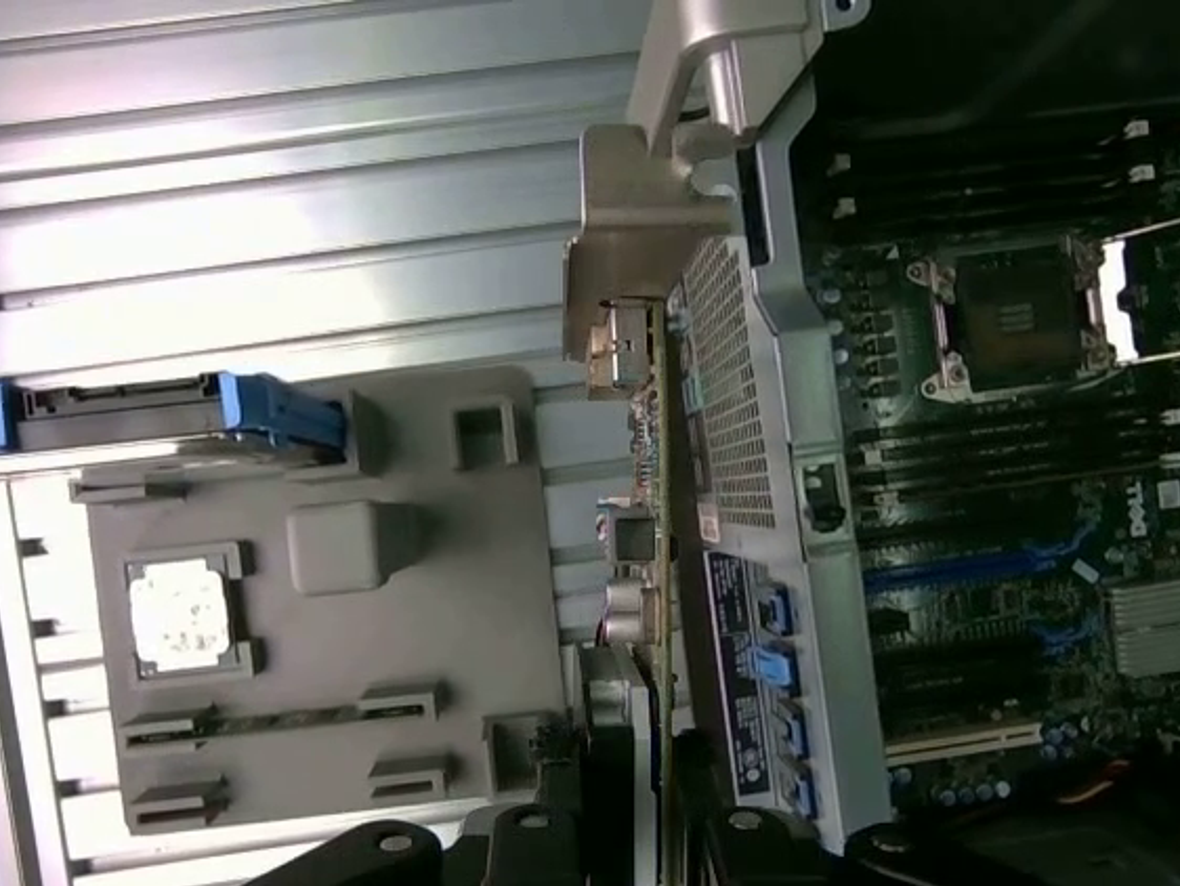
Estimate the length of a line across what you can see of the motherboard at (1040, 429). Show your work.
Real size ~ 30.9 cm
Edge pixels: (1022, 126), (1061, 765)
Size in pixels = sqrt((1061 - 1022)**2 + (765 - 126)**2) = 640 px
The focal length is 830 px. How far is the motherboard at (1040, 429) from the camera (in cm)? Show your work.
Depth = focal length * real size / size in pixels = 830 * 30.9 / 640 = 40.1 cm
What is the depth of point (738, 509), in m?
0.316
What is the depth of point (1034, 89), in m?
0.361
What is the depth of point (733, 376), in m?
0.296
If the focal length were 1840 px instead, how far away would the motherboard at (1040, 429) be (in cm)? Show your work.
Depth = focal length * real size / size in pixels = 1840 * 30.9 / 640 = 88.8 cm
